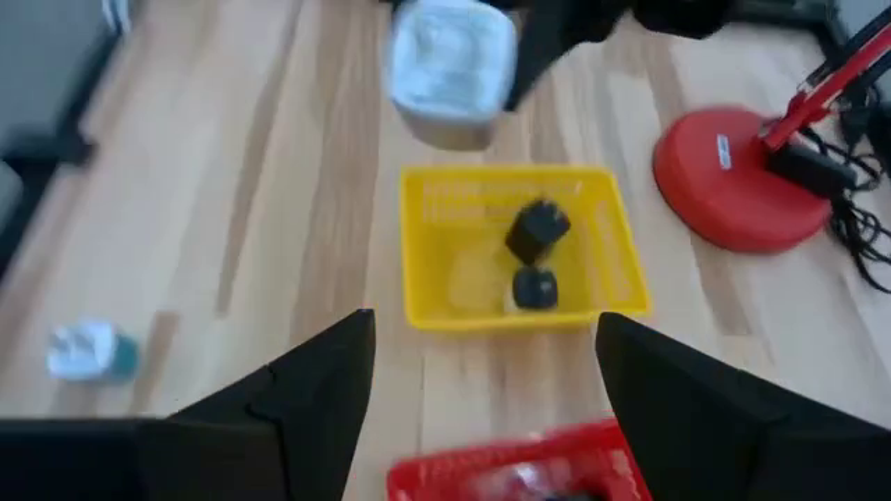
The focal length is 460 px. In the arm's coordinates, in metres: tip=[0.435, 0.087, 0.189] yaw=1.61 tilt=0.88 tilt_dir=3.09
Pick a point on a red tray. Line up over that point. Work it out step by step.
Red tray: at (515, 466)
Where the gripper would land: (427, 440)
Error right in the image ≈ 0.047 m
Error up in the image ≈ -0.016 m
Image right, in the arm's axes = (cos(yaw), sin(yaw)) = (cos(1.61), sin(1.61)) = (-0.039, 0.999)
Image up, in the arm's axes = (-sin(yaw), cos(yaw)) = (-0.999, -0.039)
Move = error right × image right + error up × image up = 0.047 × (-0.039, 0.999) + (-0.016) × (-0.999, -0.039) = (0.014, 0.048) m
New position = tip + move = (0.435, 0.087) + (0.014, 0.048) = (0.449, 0.135) m
Distance to move = √(0.014² + 0.048²) = 0.050 m
Lined up already (within 0.02 m)? 0.050 ≥ 0.02, so no
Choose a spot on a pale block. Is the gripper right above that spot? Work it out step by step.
Pale block: at (446, 57)
Where the gripper would land: (427, 440)
Error right in the image ≈ -0.014 m (as if seen from straight overhead; perspective puts the point's pixel right of the landing spot)
Error up in the image ≈ 0.058 m
Image right, in the arm's axes = (cos(yaw), sin(yaw)) = (cos(1.61), sin(1.61)) = (-0.039, 0.999)
Image up, in the arm's axes = (-sin(yaw), cos(yaw)) = (-0.999, -0.039)
Move = error right × image right + error up × image up = -0.014 × (-0.039, 0.999) + 0.058 × (-0.999, -0.039) = (-0.057, -0.016) m
New position = tip + move = (0.435, 0.087) + (-0.057, -0.016) = (0.378, 0.071) m
Distance to move = √((-0.057)² + (-0.016)²) = 0.059 m
Lined up (within 0.02 m)? 0.059 ≥ 0.02, so no
